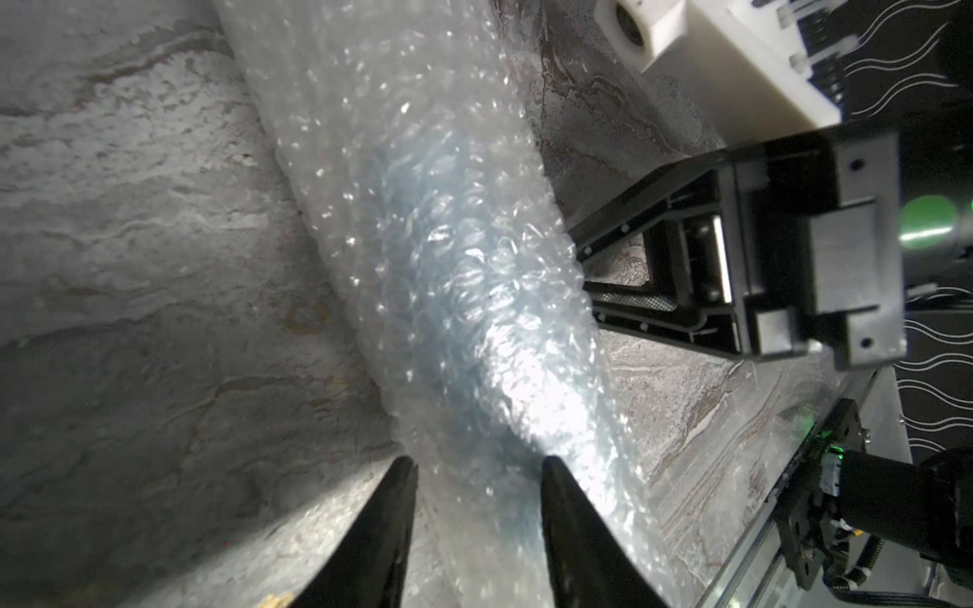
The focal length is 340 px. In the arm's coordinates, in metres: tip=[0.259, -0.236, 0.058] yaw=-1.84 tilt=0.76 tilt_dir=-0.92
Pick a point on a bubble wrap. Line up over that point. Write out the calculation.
Bubble wrap: at (390, 104)
Spot straight below the gripper: (481, 482)
Error right in the image ~ -0.030 m
Error up in the image ~ 0.092 m
Image right, in the arm's axes = (cos(yaw), sin(yaw)) = (cos(-1.84), sin(-1.84)) = (-0.266, -0.964)
Image up, in the arm's axes = (-sin(yaw), cos(yaw)) = (0.964, -0.266)
Move = error right * image right + error up * image up = -0.030 * (-0.266, -0.964) + 0.092 * (0.964, -0.266) = (0.097, 0.004) m
Goal = tip + move = (0.259, -0.236) + (0.097, 0.004) = (0.356, -0.232) m
Length of the move = sqrt(0.097**2 + 0.004**2) = 0.097 m
Lined up before the move (within 0.02 m)? 0.097 >= 0.02, so no
